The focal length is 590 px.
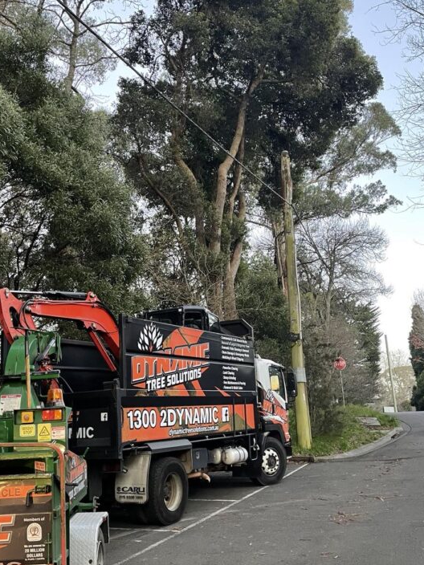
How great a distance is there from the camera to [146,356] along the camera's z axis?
28.1 ft

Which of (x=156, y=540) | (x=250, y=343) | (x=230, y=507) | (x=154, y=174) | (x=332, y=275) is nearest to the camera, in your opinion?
(x=156, y=540)

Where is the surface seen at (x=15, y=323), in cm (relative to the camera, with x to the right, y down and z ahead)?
(-251, 52, 741)

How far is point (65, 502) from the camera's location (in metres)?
4.56

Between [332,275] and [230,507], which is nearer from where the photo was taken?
[230,507]

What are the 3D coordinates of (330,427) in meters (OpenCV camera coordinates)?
(3.89, 4.76, 19.02)

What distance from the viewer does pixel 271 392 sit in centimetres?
1310

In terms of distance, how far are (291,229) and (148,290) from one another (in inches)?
195

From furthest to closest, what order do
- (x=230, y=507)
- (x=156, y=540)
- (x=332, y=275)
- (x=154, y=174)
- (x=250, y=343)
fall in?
(x=332, y=275), (x=154, y=174), (x=250, y=343), (x=230, y=507), (x=156, y=540)

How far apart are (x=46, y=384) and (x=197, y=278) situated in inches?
516

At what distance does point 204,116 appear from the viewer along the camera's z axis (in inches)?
905

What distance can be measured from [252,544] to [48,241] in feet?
25.8

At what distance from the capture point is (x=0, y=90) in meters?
9.96

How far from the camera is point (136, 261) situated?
44.2 ft

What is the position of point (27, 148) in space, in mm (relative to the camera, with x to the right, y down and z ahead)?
(-3406, -2459, 10928)

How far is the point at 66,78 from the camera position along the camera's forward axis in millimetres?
17224

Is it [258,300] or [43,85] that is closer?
[43,85]

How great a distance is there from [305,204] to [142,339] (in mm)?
25663

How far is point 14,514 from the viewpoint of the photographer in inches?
168

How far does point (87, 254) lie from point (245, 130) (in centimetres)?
1376

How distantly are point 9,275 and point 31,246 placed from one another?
0.78 meters

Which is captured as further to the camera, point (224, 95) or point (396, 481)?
point (224, 95)

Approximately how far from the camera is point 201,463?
32.0ft
